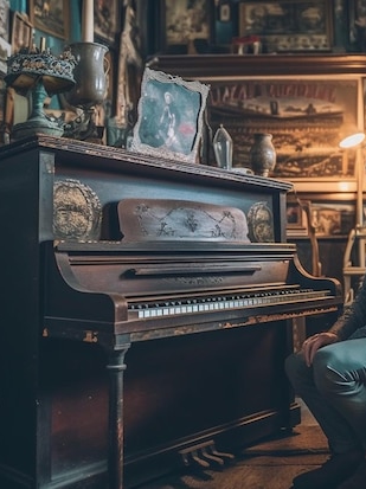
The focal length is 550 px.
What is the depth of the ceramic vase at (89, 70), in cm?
284.8
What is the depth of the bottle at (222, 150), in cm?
341.4
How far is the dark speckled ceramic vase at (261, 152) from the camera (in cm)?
357.8
